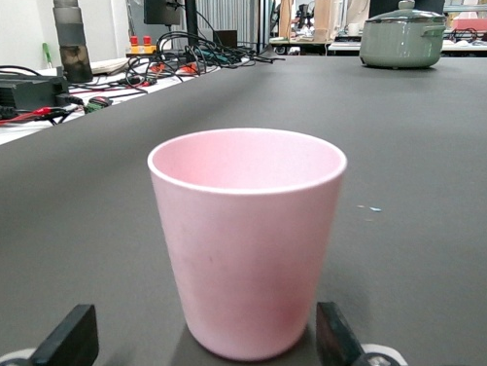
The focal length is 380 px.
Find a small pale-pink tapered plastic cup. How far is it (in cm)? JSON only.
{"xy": [246, 237], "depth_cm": 11.9}
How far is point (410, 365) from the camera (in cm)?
15.1
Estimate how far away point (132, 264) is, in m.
0.219
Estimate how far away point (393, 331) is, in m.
0.167
